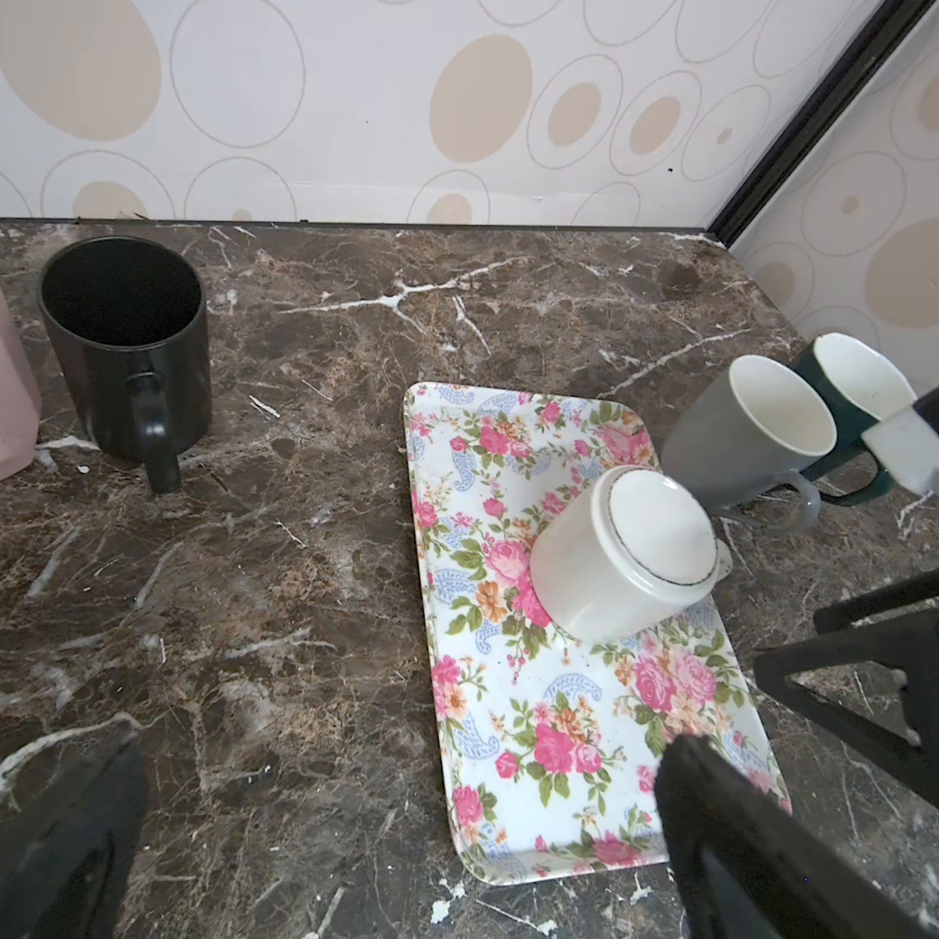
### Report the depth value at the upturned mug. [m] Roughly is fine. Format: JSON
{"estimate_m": 0.28}

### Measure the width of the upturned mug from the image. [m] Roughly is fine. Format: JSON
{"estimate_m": 0.11}

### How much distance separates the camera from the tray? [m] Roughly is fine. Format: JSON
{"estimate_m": 0.31}

